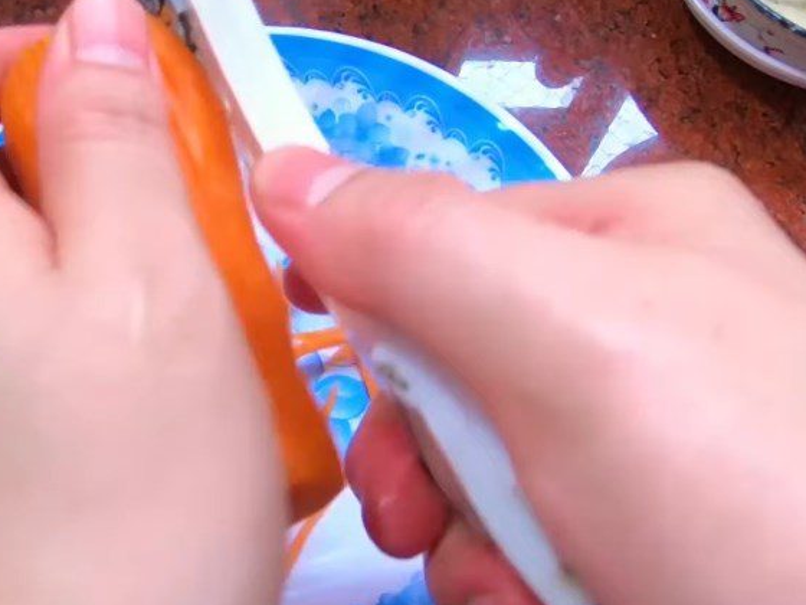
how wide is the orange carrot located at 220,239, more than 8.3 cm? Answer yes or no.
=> No
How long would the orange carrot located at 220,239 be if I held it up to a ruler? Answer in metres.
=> around 0.116 m
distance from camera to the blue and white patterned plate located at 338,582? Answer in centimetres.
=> 46.1 cm.
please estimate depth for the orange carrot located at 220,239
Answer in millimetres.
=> Around 381 mm.
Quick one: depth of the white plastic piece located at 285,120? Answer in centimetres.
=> 39.3 cm or so.
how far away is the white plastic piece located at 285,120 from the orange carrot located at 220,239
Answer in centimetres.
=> Looks like 3.3 cm.
